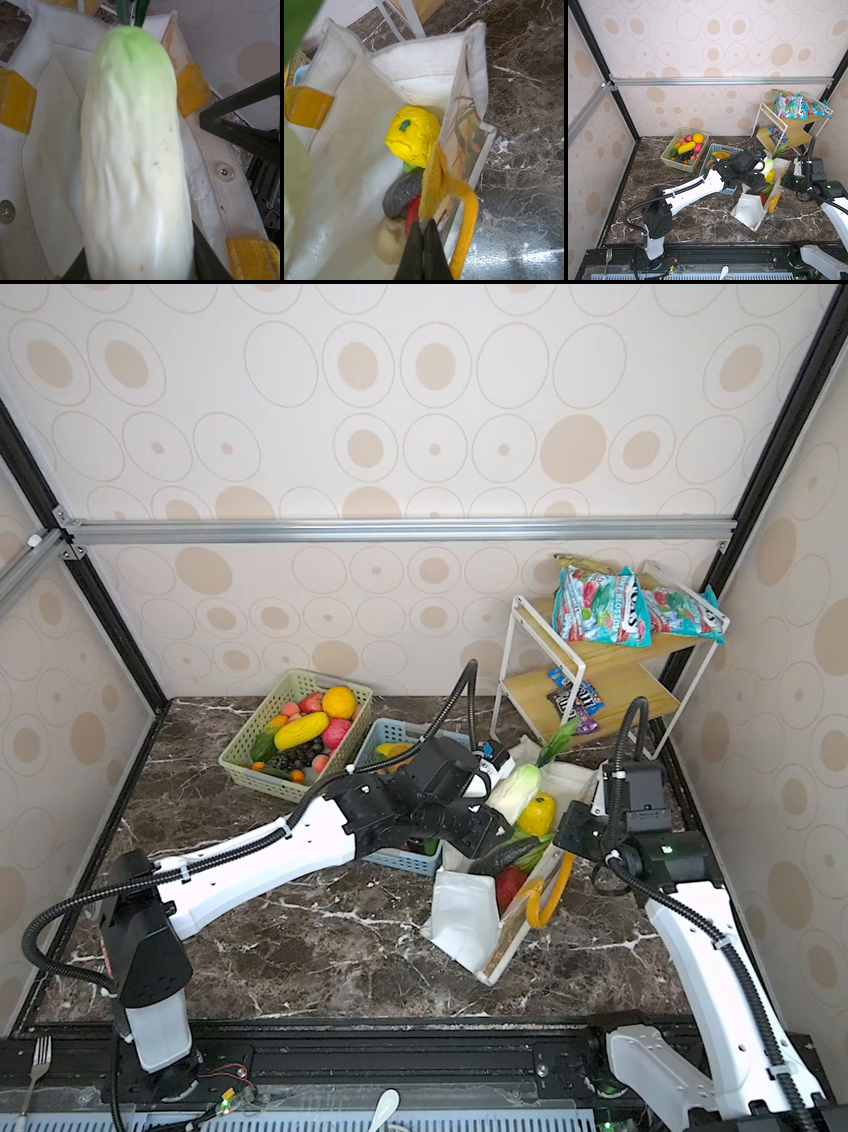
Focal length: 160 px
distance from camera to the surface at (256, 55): 0.389 m.
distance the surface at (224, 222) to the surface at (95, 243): 0.112 m.
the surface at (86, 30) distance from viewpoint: 0.145 m.
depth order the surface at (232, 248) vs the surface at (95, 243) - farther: The surface at (232, 248).
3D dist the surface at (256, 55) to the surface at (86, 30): 0.438 m.
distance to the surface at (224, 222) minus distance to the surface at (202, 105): -0.024 m.
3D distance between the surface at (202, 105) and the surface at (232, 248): 0.114 m.
